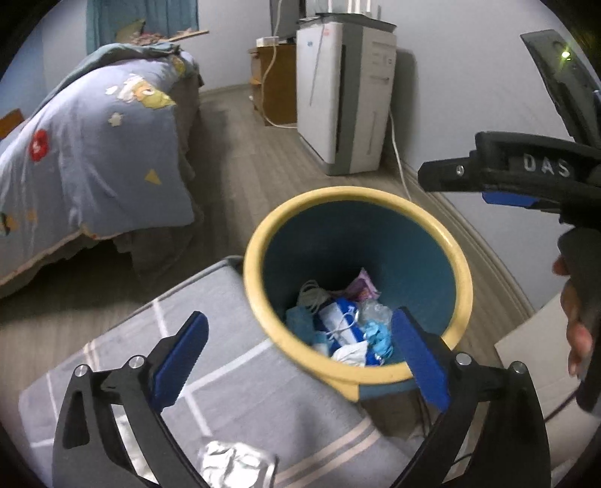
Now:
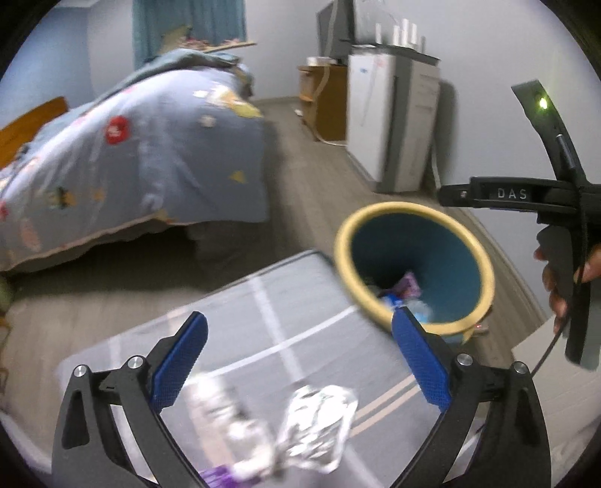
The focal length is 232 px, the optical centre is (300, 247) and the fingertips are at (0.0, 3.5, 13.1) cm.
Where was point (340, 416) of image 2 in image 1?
[254, 481]
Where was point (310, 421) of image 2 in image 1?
[220, 483]
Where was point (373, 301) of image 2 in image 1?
[287, 333]
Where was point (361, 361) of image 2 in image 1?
[283, 412]
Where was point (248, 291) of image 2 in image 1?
[153, 319]
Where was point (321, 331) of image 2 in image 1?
[230, 373]
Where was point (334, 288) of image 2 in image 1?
[245, 314]
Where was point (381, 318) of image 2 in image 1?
[299, 360]
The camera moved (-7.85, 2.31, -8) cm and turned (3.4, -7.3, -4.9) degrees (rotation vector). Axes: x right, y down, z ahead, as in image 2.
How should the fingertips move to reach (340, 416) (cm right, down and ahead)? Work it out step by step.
Same point in image 1: (254, 481)
Lens distortion: too large to triangulate
Estimated depth: about 18.9 cm
Right of the camera: about 4.1 cm
Down from the camera: about 17.3 cm
From the fingertips = (right, down, depth) - fingertips = (4.1, 17.3, 18.9) - (0.0, 3.5, 13.1) = (4.1, 13.8, 5.8) cm
Is that point where the fingertips would close? no
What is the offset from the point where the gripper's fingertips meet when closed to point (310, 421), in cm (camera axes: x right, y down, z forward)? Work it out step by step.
Same point in image 1: (220, 483)
Lens distortion: too large to triangulate
Estimated depth: about 18.5 cm
Right of the camera: about 1.0 cm
Down from the camera: about 17.5 cm
From the fingertips = (right, down, depth) - fingertips = (1.0, 17.5, 18.5) - (0.0, 3.5, 13.1) = (1.0, 14.0, 5.4) cm
Is that point where the fingertips would close? no
